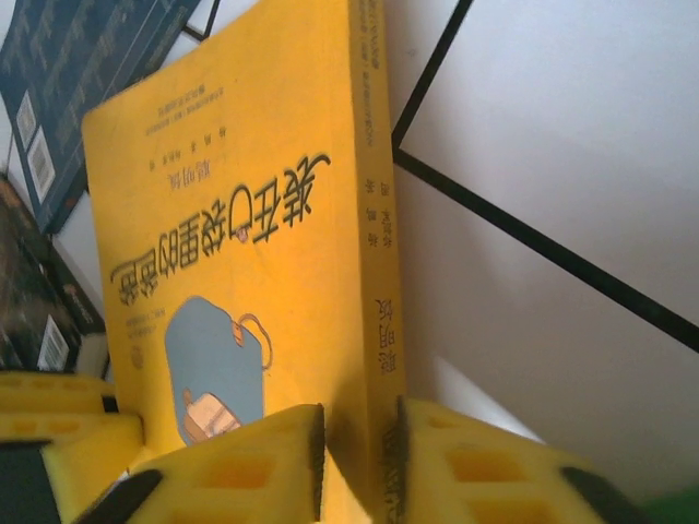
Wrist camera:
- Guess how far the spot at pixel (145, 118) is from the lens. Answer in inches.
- The camera is 6 in from the spot at pixel (145, 118).
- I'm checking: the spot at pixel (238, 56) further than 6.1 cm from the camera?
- Yes
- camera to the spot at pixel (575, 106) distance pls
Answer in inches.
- About 3 in from the camera.
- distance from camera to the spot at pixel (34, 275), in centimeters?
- I'd estimate 25 cm.
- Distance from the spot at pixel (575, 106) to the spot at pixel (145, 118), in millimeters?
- Straight line: 142 mm.
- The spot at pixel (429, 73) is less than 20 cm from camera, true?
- Yes
